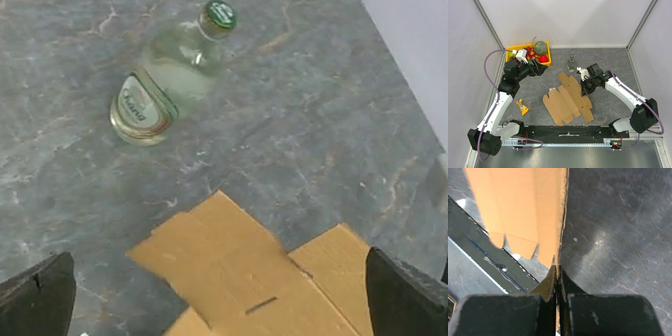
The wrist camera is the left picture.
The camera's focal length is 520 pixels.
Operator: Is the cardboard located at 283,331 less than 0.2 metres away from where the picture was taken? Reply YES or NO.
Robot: NO
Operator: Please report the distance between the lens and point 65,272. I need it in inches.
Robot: about 5.5 inches
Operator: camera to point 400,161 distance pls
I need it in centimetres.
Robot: about 73.7 centimetres
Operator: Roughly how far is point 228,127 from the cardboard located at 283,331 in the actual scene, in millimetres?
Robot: about 263 millimetres
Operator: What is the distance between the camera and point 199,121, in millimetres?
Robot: about 564 millimetres
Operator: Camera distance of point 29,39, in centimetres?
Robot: about 49.6 centimetres
